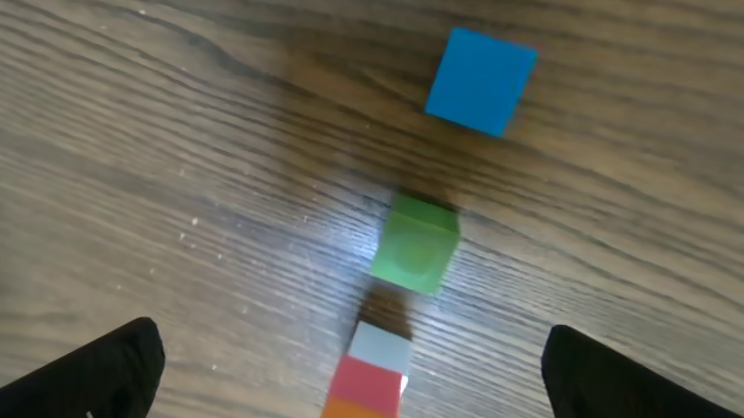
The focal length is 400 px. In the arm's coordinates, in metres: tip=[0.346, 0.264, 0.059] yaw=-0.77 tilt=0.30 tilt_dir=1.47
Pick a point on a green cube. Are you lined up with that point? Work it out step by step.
Green cube: at (421, 235)
Going straight down, the gripper lands at: (377, 271)
Gap right in the picture ≈ 0.014 m
Gap up in the picture ≈ 0.015 m
Picture right, in the arm's axes = (cos(yaw), sin(yaw)) = (cos(-0.77), sin(-0.77)) = (0.718, -0.696)
Picture up, in the arm's axes = (-sin(yaw), cos(yaw)) = (0.696, 0.718)
Move = gap right · picture right + gap up · picture up = 0.014 · (0.718, -0.696) + 0.015 · (0.696, 0.718) = (0.020, 0.001) m
Goal = tip + move = (0.346, 0.264) + (0.020, 0.001) = (0.366, 0.265) m
Length of the move = √(0.020² + 0.001²) = 0.02002 m
Lined up (within 0.02 m)? 0.02002 ≥ 0.02, so no
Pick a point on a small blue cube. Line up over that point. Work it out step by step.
Small blue cube: at (487, 64)
Going straight down, the gripper lands at: (377, 271)
Gap right in the picture ≈ 0.031 m
Gap up in the picture ≈ 0.070 m
Picture right, in the arm's axes = (cos(yaw), sin(yaw)) = (cos(-0.77), sin(-0.77)) = (0.718, -0.696)
Picture up, in the arm's axes = (-sin(yaw), cos(yaw)) = (0.696, 0.718)
Move = gap right · picture right + gap up · picture up = 0.031 · (0.718, -0.696) + 0.070 · (0.696, 0.718) = (0.071, 0.029) m
Goal = tip + move = (0.346, 0.264) + (0.071, 0.029) = (0.417, 0.293) m
Length of the move = √(0.071² + 0.029²) = 0.077 m
Lined up before the move (within 0.02 m)? 0.077 ≥ 0.02, so no
